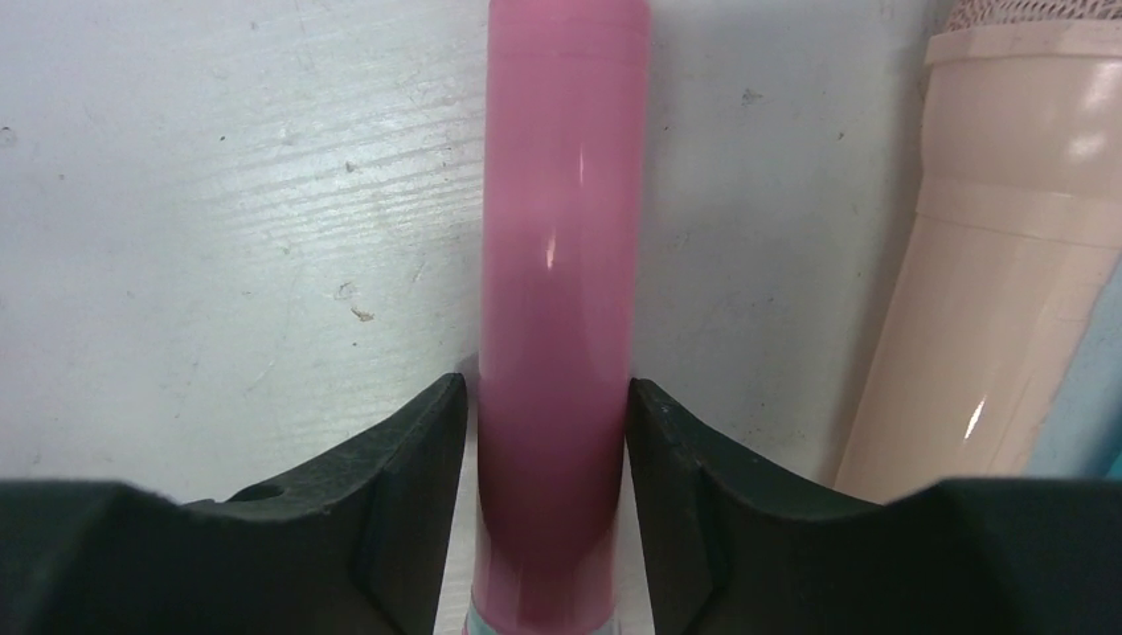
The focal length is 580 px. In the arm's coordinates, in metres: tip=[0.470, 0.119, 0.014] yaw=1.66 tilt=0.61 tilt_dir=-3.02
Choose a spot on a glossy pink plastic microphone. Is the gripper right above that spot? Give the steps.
Glossy pink plastic microphone: at (566, 46)
Going straight down, the gripper lands at: (545, 386)
Error right in the picture ≈ 0.005 m
Error up in the picture ≈ 0.077 m
Picture right, in the arm's axes = (cos(yaw), sin(yaw)) = (cos(1.66), sin(1.66)) = (-0.089, 0.996)
Picture up, in the arm's axes = (-sin(yaw), cos(yaw)) = (-0.996, -0.089)
Move = error right · picture right + error up · picture up = 0.005 · (-0.089, 0.996) + 0.077 · (-0.996, -0.089) = (-0.077, -0.002) m
Target = tip + move = (0.470, 0.119) + (-0.077, -0.002) = (0.393, 0.117) m
Length of the move = √((-0.077)² + (-0.002)²) = 0.077 m
Lined up (within 0.02 m)? 0.077 ≥ 0.02, so no
